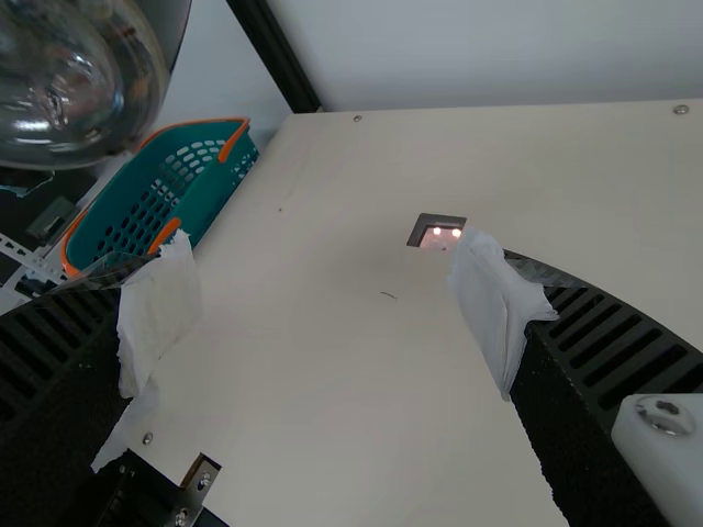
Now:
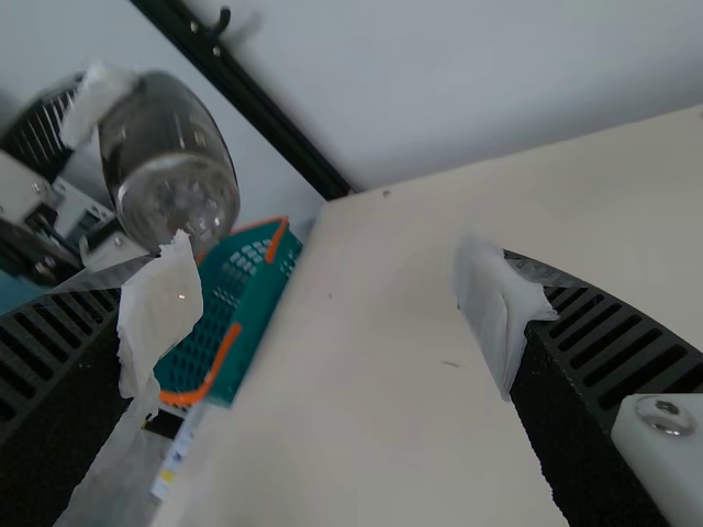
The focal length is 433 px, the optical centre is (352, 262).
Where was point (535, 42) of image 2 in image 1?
out of view
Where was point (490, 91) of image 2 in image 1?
[489, 37]
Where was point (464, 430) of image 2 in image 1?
[388, 361]
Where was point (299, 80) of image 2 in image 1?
out of view
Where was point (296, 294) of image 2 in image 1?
[243, 203]
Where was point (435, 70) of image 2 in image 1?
out of view
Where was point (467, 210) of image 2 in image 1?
[436, 154]
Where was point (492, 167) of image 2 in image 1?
[470, 117]
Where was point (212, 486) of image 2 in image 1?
hidden
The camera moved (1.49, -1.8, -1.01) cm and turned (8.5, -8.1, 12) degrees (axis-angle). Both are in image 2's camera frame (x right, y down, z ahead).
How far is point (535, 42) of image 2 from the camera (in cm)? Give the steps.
In image 1: out of view, so can't triangulate
Depth ≈ 51.1 cm
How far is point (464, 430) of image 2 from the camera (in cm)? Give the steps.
In image 1: (388, 361)
Lens distortion: small
Without the rotation = (388, 361) rotated by (-8.5, 8.1, -12) degrees = (482, 417)
Disparity in x = 482 - 464 = 18 px
Pixels from centre = 482 - 352 = 130 px
Depth = (focal length × move right - pixels from centre × move ahead) / disparity = (433 × 1.49 - 130 × (-1.01)) / 18 = (645.17 - (-131.3)) / 18 = 776.47 / 18 = 43.1 cm
